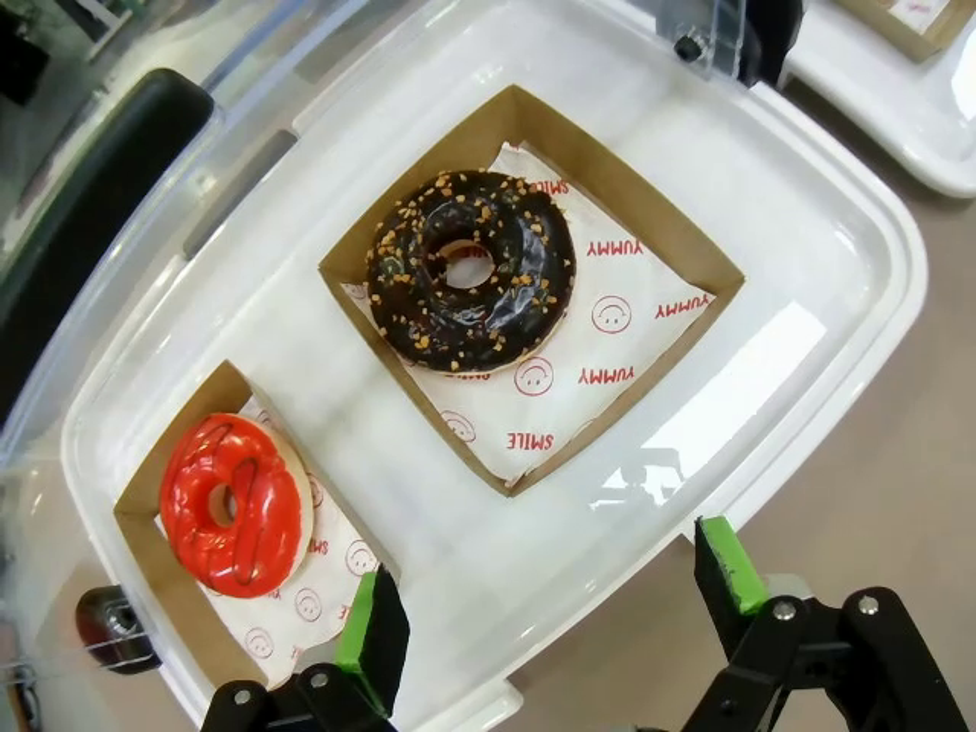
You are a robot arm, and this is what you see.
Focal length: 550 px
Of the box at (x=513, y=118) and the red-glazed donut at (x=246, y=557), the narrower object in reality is the red-glazed donut.
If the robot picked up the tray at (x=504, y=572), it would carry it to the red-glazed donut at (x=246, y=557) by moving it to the left in the frame.
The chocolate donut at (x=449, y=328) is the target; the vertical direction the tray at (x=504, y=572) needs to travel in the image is up.
